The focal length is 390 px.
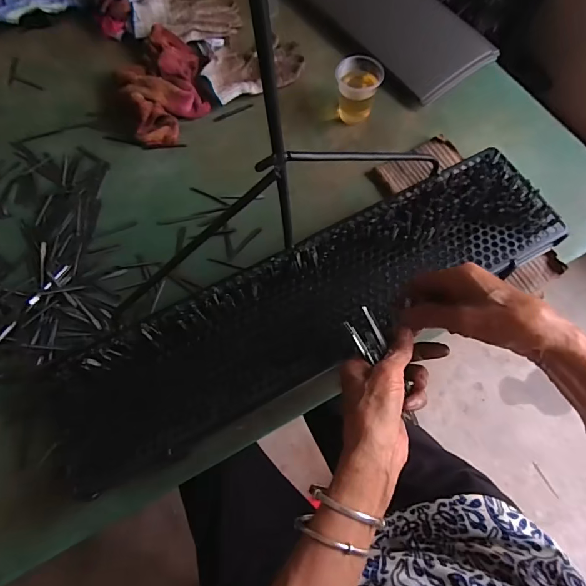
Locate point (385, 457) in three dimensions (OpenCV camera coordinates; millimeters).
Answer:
(71, 127, 304)

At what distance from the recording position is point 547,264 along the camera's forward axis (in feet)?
1.703

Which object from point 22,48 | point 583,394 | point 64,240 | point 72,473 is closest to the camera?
point 583,394

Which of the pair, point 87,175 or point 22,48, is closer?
point 87,175

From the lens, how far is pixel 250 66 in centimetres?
65.2

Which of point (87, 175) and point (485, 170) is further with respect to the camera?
point (87, 175)

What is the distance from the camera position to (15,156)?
1.976 feet

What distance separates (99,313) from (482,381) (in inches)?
38.04

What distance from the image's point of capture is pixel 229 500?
49.0cm

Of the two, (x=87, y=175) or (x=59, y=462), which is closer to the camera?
(x=59, y=462)

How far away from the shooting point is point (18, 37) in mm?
706

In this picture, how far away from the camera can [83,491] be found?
1.360 ft

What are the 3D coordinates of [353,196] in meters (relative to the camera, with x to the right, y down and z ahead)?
(0.091, -0.144, 0.591)

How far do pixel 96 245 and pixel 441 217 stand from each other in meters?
0.452

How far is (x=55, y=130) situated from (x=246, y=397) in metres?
0.530

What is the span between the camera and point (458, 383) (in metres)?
1.060

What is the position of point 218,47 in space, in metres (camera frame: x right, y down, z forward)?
(-0.126, -0.414, 0.664)

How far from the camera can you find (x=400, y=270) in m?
0.458

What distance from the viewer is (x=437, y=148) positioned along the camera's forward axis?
58.0 cm

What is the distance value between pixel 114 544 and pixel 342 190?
93.6 centimetres

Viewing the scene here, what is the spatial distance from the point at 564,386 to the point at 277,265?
11.35 inches

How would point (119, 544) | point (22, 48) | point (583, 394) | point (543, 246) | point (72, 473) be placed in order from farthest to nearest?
point (119, 544)
point (22, 48)
point (543, 246)
point (72, 473)
point (583, 394)

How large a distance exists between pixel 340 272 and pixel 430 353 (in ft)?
0.460
